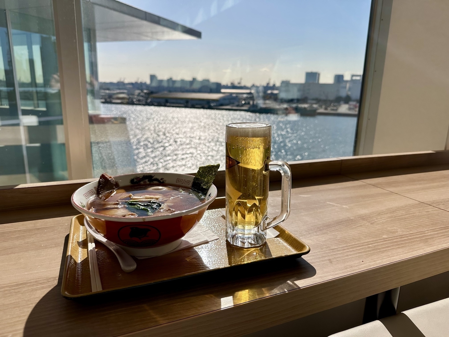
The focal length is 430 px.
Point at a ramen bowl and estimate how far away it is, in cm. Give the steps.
Location: (144, 226)
Endpoints: (78, 210), (203, 214)
Apparent size = √((203 - 78)² + (214 - 210)²) = 125 px
Physical size ≈ 16.6 cm
Depth = focal length · physical size / apparent size = 430 · 16.6 / 125 = 57.1 cm
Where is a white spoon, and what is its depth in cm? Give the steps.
Location: (114, 248)
Endpoints: (84, 222), (134, 268)
Apparent size = √((134 - 84)² + (268 - 222)²) = 68 px
Physical size ≈ 9.4 cm
Depth = focal length · physical size / apparent size = 430 · 9.4 / 68 = 59.4 cm
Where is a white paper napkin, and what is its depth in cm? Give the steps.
Location: (192, 240)
Endpoints: (139, 258), (212, 232)
Apparent size = √((212 - 139)² + (258 - 232)²) = 77 px
Physical size ≈ 11.9 cm
Depth = focal length · physical size / apparent size = 430 · 11.9 / 77 = 66.5 cm
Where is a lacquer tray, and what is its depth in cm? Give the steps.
Location: (167, 261)
Endpoints: (64, 270), (307, 245)
Apparent size = √((307 - 64)² + (270 - 245)²) = 244 px
Physical size ≈ 33.8 cm
Depth = focal length · physical size / apparent size = 430 · 33.8 / 244 = 59.6 cm
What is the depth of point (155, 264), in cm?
58.5
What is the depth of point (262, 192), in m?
0.652
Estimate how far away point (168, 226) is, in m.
0.560
